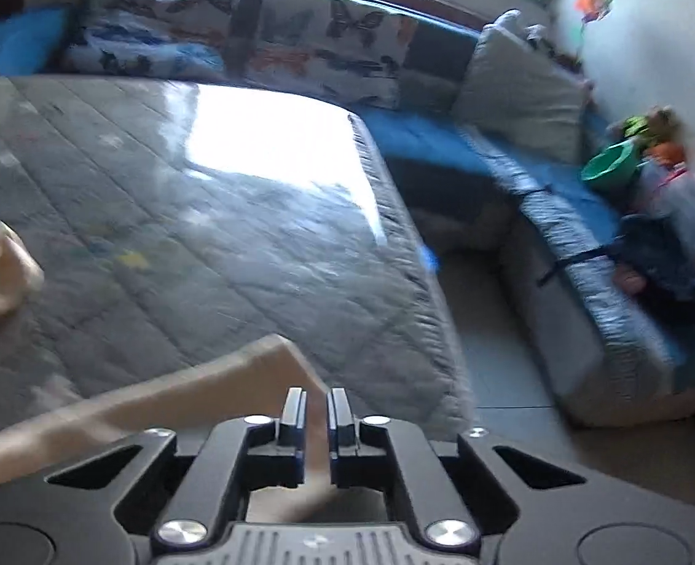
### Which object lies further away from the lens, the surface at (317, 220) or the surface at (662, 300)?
The surface at (662, 300)

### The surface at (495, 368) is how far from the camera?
1250mm

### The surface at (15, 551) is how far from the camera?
42mm

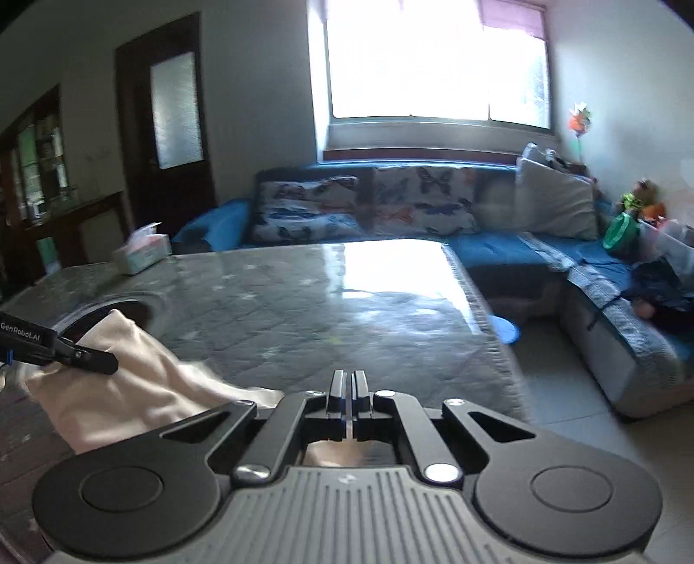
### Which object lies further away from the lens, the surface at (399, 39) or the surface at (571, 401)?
The surface at (399, 39)

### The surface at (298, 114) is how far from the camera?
1869mm

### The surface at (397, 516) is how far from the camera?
44mm

